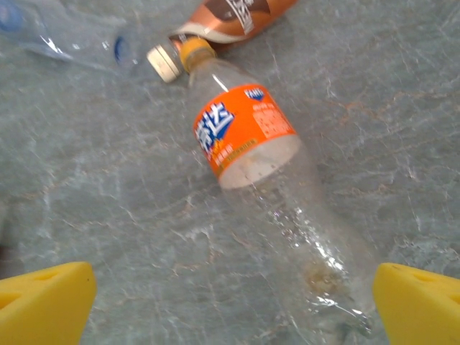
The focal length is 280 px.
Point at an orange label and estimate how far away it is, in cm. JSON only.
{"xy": [243, 118], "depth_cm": 19.2}
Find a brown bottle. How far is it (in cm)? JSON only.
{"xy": [226, 23], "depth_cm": 25.9}
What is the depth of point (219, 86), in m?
0.208
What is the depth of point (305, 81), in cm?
27.9
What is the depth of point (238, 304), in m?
0.216
